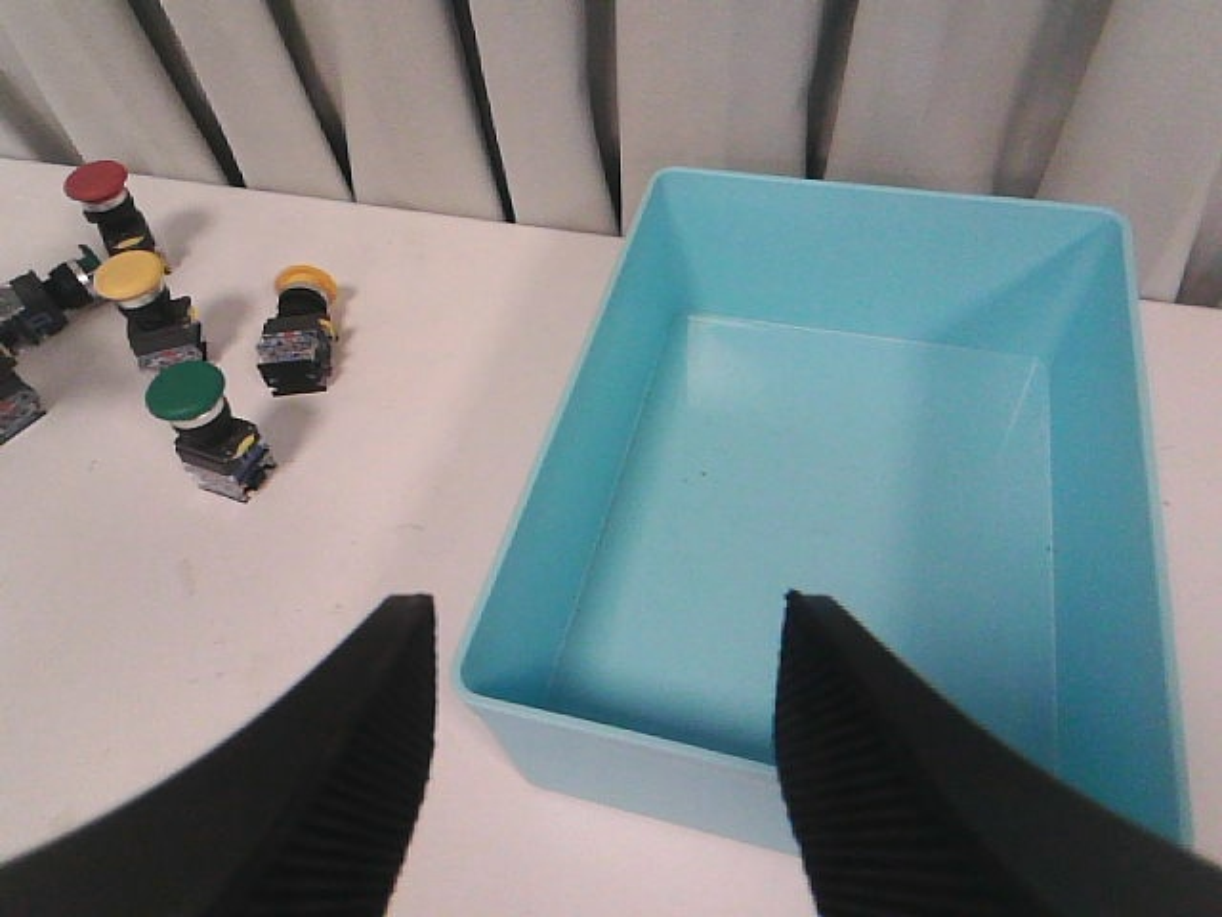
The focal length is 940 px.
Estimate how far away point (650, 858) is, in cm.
39.4
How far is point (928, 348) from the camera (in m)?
0.553
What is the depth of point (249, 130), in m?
0.663
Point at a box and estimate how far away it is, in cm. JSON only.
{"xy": [571, 404], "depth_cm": 41.4}
